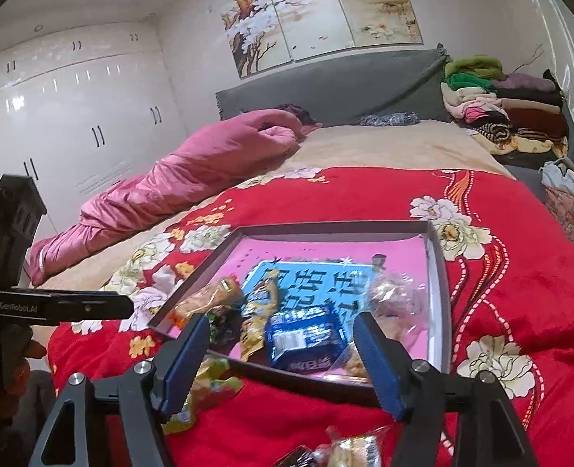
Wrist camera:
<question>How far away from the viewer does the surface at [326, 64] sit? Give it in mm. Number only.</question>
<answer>1756</answer>
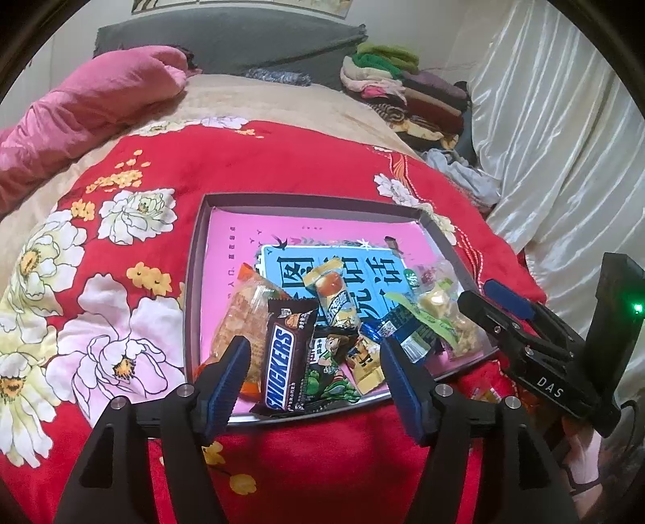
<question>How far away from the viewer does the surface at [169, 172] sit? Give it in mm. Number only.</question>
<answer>293</answer>
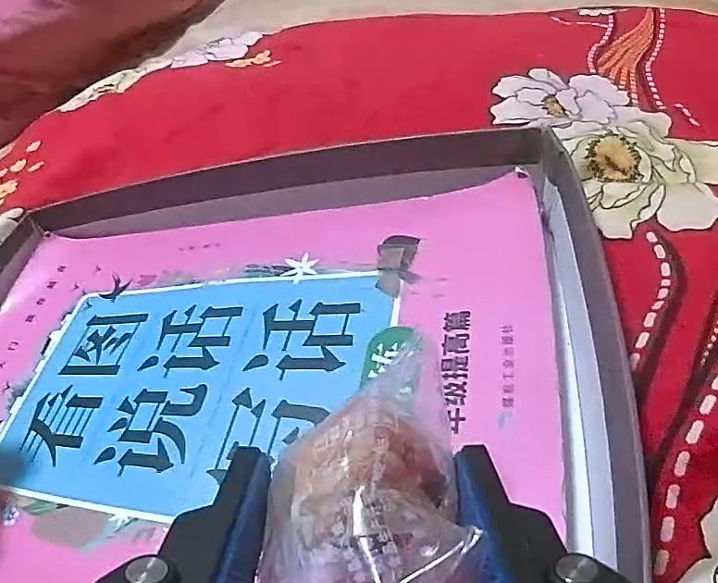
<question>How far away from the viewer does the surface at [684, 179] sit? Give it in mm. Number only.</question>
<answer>231</answer>
